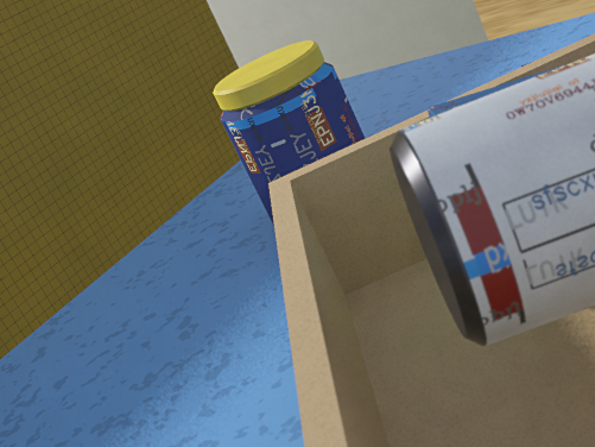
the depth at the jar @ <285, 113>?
0.556 meters
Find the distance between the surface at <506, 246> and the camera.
0.251 meters
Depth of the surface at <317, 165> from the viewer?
0.460 meters
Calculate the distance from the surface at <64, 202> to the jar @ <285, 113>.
0.362 meters
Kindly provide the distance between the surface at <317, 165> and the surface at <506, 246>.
0.218 meters
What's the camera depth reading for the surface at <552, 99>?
0.261 meters
